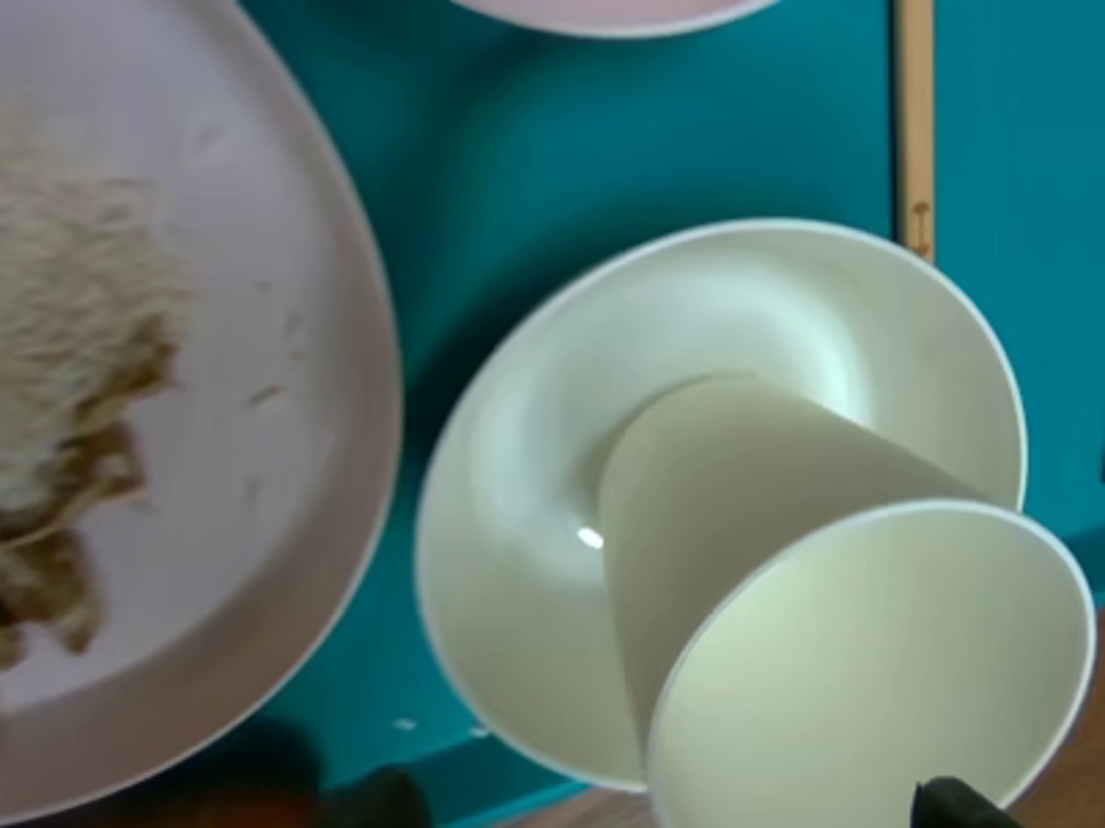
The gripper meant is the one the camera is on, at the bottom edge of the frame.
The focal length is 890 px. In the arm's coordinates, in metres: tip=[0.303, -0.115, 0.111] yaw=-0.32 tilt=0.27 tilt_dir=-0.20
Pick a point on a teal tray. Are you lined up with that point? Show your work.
Teal tray: pixel (544, 149)
Where the gripper would land: (533, 449)
Offset right in the picture ≈ 0.006 m
Offset up in the picture ≈ 0.060 m
Picture right, in the arm's axes = (cos(yaw), sin(yaw)) = (cos(-0.32), sin(-0.32)) = (0.949, -0.315)
Picture up, in the arm's axes = (-sin(yaw), cos(yaw)) = (0.315, 0.949)
Move = offset right · picture right + offset up · picture up = 0.006 · (0.949, -0.315) + 0.060 · (0.315, 0.949) = (0.025, 0.055) m
Target = tip + move = (0.303, -0.115) + (0.025, 0.055) = (0.328, -0.060) m
Distance to move = √(0.025² + 0.055²) = 0.060 m
Lined up (within 0.02 m)? 0.060 ≥ 0.02, so no
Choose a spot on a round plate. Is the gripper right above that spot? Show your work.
Round plate: pixel (234, 552)
Where the gripper would land: (533, 449)
Offset right in the picture ≈ -0.064 m
Offset up in the picture ≈ -0.018 m
Picture right, in the arm's axes = (cos(yaw), sin(yaw)) = (cos(-0.32), sin(-0.32)) = (0.949, -0.315)
Picture up, in the arm's axes = (-sin(yaw), cos(yaw)) = (0.315, 0.949)
Move = offset right · picture right + offset up · picture up = -0.064 · (0.949, -0.315) + (-0.018) · (0.315, 0.949) = (-0.066, 0.003) m
Target = tip + move = (0.303, -0.115) + (-0.066, 0.003) = (0.237, -0.112) m
Distance to move = √((-0.066)² + 0.003²) = 0.066 m
Lined up (within 0.02 m)? 0.066 ≥ 0.02, so no
